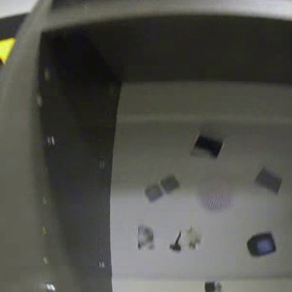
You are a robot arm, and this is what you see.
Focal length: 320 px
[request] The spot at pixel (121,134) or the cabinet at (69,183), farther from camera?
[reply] spot at pixel (121,134)
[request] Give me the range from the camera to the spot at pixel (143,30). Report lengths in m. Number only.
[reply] 0.333
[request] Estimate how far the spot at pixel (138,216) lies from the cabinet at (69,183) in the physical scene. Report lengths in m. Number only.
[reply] 0.166
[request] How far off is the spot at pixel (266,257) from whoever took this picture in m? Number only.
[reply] 0.433
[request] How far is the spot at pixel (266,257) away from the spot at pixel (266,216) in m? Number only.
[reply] 0.076
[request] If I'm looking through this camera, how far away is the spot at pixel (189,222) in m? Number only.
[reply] 0.472
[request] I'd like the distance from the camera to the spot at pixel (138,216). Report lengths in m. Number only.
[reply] 0.490
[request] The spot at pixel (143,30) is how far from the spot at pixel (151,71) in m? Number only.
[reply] 0.153
